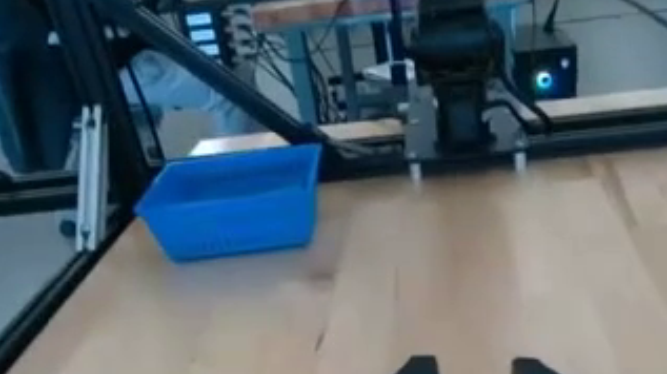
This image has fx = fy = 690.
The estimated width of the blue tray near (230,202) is 15cm.
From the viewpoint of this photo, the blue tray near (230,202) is 57cm away.
